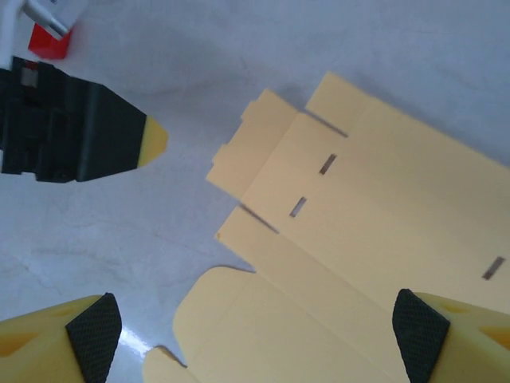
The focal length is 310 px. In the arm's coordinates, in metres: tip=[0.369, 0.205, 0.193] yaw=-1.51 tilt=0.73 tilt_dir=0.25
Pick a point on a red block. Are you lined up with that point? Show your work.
Red block: pixel (50, 48)
Going straight down, the gripper lands at: (291, 286)
Gap right in the picture ≈ -0.262 m
Gap up in the picture ≈ 0.262 m
Picture right, in the arm's axes = (cos(yaw), sin(yaw)) = (cos(-1.51), sin(-1.51)) = (0.061, -0.998)
Picture up, in the arm's axes = (-sin(yaw), cos(yaw)) = (0.998, 0.061)
Move = gap right × picture right + gap up × picture up = -0.262 × (0.061, -0.998) + 0.262 × (0.998, 0.061) = (0.245, 0.277) m
Goal = tip + move = (0.369, 0.205) + (0.245, 0.277) = (0.614, 0.482) m
Distance to move = √(0.245² + 0.277²) = 0.370 m
Lined up (within 0.02 m)? 0.370 ≥ 0.02, so no
